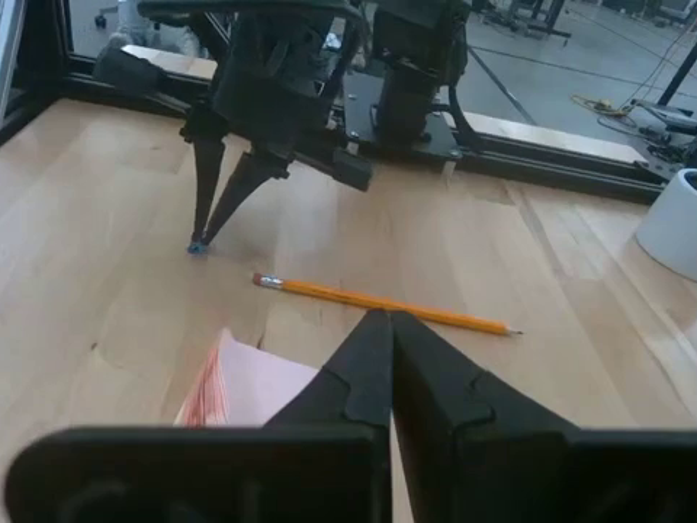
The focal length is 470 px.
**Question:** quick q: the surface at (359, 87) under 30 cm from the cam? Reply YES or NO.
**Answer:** NO

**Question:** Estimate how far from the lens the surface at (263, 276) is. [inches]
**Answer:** about 12.5 in

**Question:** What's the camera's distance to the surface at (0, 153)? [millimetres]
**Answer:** about 370 mm

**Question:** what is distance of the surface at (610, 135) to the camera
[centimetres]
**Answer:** about 317.7 cm

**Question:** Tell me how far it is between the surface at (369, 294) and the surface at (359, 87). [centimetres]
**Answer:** about 33.2 cm

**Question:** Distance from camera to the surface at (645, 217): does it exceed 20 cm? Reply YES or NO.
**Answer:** YES

